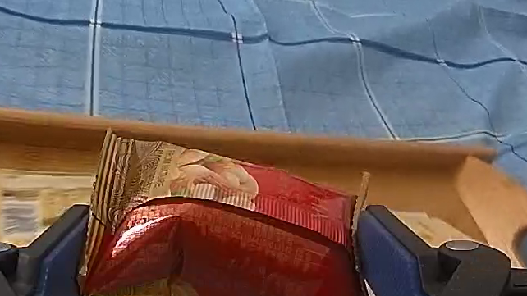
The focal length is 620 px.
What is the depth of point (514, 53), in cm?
61.0
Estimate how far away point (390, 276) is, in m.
0.112
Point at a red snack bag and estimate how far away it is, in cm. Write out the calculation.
Pixel: (192, 227)
Edges: (91, 211), (355, 270)
Span in pixels = sqrt((355 - 91)**2 + (270 - 211)**2) = 271 px
True span ~ 6.2 cm
Depth = focal length * true span / span in pixels = 620 * 6.2 / 271 = 14.2 cm
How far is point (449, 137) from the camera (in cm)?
45.2
